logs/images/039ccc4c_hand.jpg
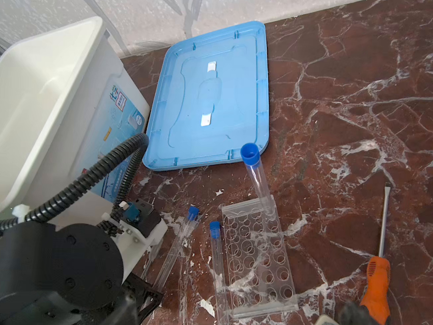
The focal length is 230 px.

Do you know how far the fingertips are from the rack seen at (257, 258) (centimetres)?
22.5
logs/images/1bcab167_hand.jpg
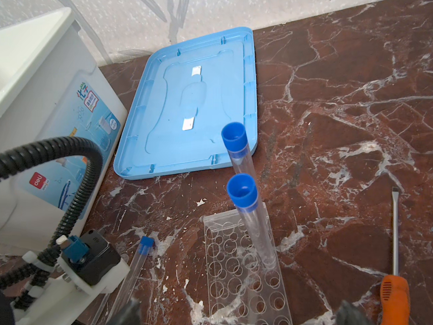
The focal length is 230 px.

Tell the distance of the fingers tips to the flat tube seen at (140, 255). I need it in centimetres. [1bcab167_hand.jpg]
24.8
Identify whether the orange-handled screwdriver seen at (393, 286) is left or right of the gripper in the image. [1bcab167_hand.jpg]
right
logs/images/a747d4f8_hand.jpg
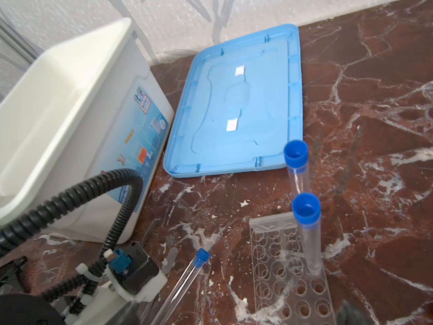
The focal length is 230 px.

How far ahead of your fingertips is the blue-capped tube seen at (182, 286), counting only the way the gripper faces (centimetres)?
15.4
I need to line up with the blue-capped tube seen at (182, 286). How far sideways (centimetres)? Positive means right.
-7.0
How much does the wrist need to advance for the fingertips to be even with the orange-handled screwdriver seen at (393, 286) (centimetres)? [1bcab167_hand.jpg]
7.9
